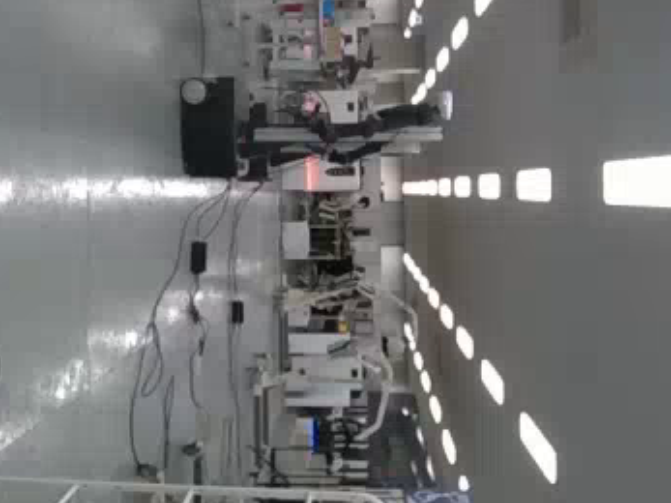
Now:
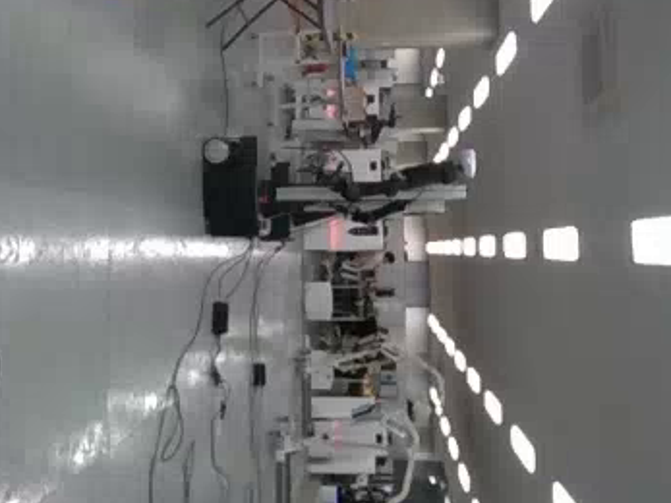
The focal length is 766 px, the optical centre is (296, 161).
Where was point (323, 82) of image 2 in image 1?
[301, 22]
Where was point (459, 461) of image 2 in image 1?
[431, 394]
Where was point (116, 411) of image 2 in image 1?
[97, 347]
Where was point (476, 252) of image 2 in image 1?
[451, 192]
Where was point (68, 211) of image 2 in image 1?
[45, 152]
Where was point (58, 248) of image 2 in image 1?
[37, 189]
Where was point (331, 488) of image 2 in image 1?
[307, 420]
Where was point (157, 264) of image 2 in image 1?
[135, 204]
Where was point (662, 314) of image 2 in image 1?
[629, 253]
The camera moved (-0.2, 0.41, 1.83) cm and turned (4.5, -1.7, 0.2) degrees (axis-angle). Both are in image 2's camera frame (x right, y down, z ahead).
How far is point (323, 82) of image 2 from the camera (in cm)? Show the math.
Same point in image 1: (301, 22)
Lens distortion: small
With the camera's turn undone = (301, 22) rotated by (-4.5, 1.7, -0.2) degrees = (323, 83)
Shift in y = 83 − 82 = 1 px, too small to triangulate
Estimated depth ≈ 734.3 cm
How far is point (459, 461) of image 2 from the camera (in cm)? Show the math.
Same point in image 1: (431, 394)
Lens distortion: small
With the camera's turn undone = (431, 394) rotated by (-4.5, 1.7, -0.2) degrees = (460, 463)
Shift in y = 463 − 461 = 2 px, too small to triangulate
Estimated depth ≈ 861.7 cm
